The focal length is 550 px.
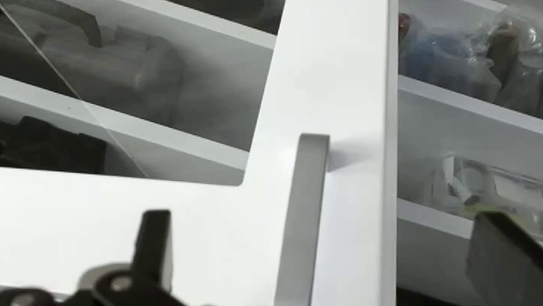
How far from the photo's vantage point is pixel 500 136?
77.7 centimetres

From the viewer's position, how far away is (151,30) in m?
0.700

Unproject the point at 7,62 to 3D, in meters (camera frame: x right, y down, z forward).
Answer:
(-0.313, -0.107, 0.636)

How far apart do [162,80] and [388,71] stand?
1.450 ft

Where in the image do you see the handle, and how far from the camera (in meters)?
(302, 241), 0.200 meters

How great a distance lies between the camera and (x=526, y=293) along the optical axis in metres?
0.137

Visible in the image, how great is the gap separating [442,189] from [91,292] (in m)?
0.735

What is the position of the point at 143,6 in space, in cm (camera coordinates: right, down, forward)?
(-15.9, -18.2, 68.6)

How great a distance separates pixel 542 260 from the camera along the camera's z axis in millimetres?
134

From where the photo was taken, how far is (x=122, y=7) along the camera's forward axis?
0.683 m

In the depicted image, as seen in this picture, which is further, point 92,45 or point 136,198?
point 92,45

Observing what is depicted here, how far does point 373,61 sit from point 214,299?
16.1 cm

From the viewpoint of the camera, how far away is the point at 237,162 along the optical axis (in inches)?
22.64

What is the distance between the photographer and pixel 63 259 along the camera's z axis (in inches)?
8.88

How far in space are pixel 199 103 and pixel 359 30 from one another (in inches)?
18.75

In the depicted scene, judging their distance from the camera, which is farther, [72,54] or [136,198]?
[72,54]

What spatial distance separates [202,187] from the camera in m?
0.250

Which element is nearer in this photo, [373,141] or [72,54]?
[373,141]
